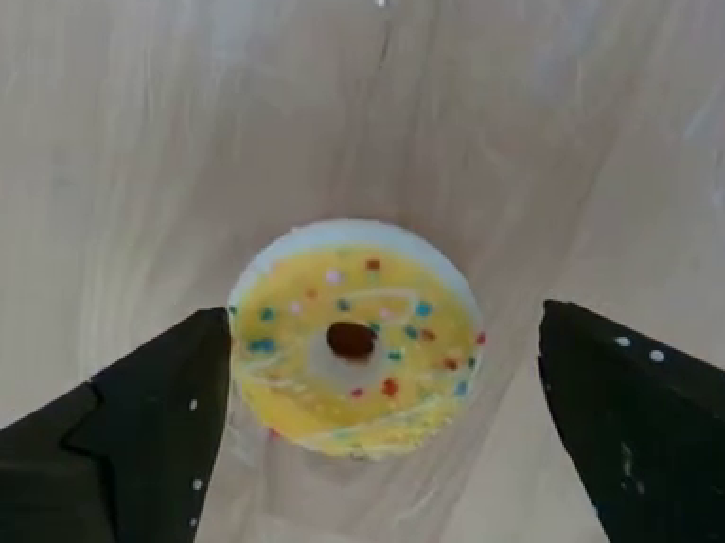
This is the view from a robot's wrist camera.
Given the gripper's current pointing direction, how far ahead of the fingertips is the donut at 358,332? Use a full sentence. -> Projected onto the approach axis, the distance from the fingertips to the donut at 358,332 comes to 8 mm.
